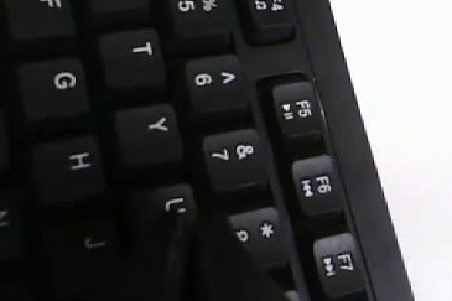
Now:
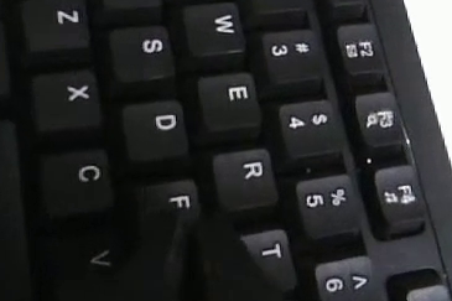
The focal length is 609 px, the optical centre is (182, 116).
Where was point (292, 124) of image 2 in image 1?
out of view
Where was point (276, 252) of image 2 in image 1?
[146, 50]
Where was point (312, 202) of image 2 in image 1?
[183, 7]
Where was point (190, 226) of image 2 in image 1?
on the gripper
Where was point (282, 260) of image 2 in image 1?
[152, 58]
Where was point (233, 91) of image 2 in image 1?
out of view
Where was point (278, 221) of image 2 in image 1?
[150, 25]
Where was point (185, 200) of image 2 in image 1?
[55, 0]
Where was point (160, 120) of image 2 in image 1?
out of view
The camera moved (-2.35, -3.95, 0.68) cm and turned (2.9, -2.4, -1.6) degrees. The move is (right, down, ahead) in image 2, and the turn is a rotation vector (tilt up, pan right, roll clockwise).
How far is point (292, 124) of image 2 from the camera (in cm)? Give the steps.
Same point in image 1: out of view, so can't triangulate
Estimated depth ≈ 14.9 cm
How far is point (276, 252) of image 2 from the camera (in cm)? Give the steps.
Same point in image 1: (146, 50)
Lens distortion: small
With the camera's turn undone = (146, 50) rotated by (-2.9, 2.4, 1.6) degrees = (173, 81)
Disparity in y = 81 − 252 = -171 px
Pixels from centre = 81 − 116 = -35 px
Depth = (focal length × move down − pixels from centre × move ahead) ÷ disparity = (609 × (-3.95) − (-35) × 0.68) ÷ (-171) = (-2405.55 − (-23.8)) ÷ (-171) = -2381.75 ÷ (-171) = 13.9 cm
